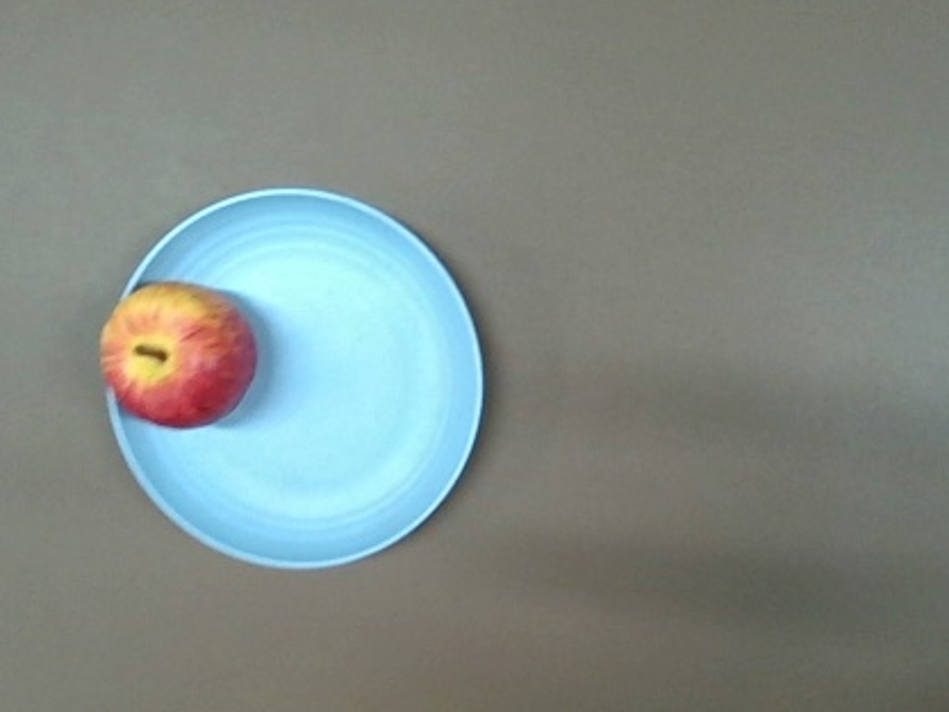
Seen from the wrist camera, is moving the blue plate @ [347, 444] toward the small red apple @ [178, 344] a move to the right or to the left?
left

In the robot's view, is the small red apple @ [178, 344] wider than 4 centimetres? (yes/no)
yes

